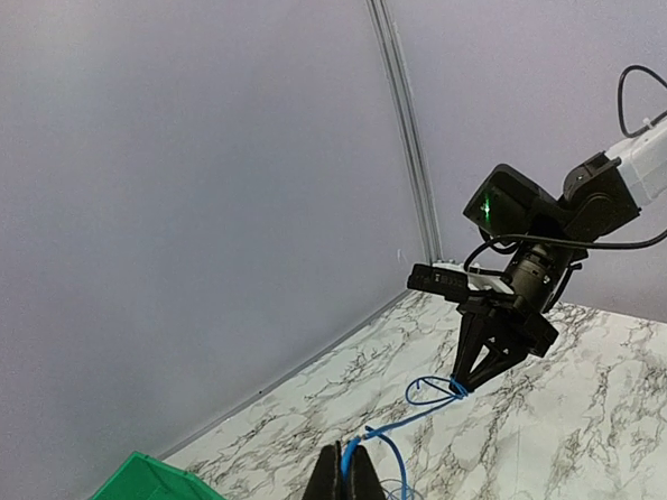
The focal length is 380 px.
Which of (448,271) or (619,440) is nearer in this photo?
(448,271)

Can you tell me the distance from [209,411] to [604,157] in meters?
0.711

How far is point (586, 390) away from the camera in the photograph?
447mm

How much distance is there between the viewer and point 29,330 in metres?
0.432

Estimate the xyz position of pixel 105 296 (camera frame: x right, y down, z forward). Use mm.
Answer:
(-349, 68, 507)

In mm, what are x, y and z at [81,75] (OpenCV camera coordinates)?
(-376, -263, 439)

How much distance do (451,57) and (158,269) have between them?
2.291 ft

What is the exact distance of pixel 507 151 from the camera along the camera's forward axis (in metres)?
0.704

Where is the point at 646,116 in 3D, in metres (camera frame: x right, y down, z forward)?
(0.519, -0.230, 0.455)

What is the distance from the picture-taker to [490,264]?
0.826 meters

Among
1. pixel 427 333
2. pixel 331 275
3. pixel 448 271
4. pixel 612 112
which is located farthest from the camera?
pixel 331 275

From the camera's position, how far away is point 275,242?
2.248ft

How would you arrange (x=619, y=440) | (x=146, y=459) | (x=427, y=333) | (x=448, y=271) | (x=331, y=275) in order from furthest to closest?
(x=331, y=275) → (x=427, y=333) → (x=146, y=459) → (x=619, y=440) → (x=448, y=271)

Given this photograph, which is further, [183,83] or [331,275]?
[331,275]

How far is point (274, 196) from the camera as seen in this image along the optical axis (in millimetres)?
674

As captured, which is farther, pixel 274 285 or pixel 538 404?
pixel 274 285

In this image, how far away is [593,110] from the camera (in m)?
0.528

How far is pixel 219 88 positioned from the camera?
0.582 metres

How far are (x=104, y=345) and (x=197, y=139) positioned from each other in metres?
0.362

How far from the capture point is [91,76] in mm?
449

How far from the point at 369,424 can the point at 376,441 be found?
3.8cm

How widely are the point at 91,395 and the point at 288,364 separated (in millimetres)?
384

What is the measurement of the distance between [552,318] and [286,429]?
1.722ft
